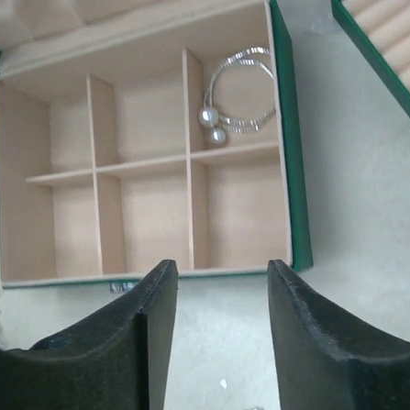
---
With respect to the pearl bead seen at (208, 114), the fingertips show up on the right side of the frame.
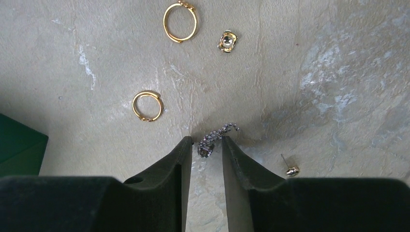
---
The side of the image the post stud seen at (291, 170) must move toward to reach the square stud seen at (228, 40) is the left.
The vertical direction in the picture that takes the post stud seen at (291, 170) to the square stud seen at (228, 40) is up.
